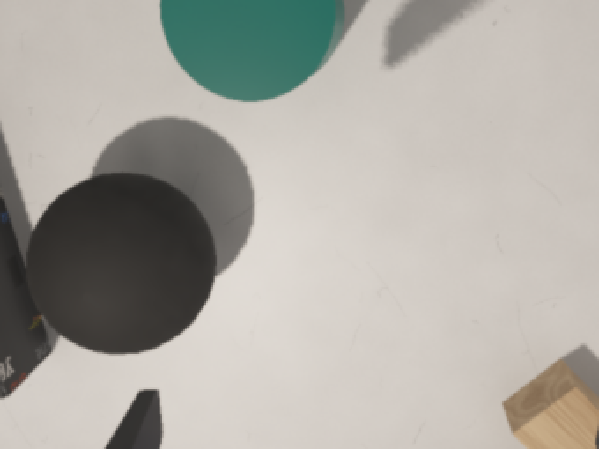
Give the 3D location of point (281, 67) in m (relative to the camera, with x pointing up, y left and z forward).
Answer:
(0.041, 0.005, 0.176)

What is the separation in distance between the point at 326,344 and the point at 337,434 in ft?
0.12

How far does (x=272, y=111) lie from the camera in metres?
0.22

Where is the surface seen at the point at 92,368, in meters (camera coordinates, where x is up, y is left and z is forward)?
(-0.055, 0.078, 0.260)

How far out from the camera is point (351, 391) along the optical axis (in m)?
0.25

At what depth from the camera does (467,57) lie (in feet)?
0.70

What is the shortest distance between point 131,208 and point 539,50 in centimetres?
13.3

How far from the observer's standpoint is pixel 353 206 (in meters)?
0.23

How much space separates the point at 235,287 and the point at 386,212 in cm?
6.1

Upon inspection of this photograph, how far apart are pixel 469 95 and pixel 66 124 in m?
0.14

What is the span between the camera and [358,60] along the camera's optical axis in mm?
217

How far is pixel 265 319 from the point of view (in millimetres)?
246

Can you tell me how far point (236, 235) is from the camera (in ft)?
0.78

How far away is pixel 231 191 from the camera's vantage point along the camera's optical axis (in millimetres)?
234
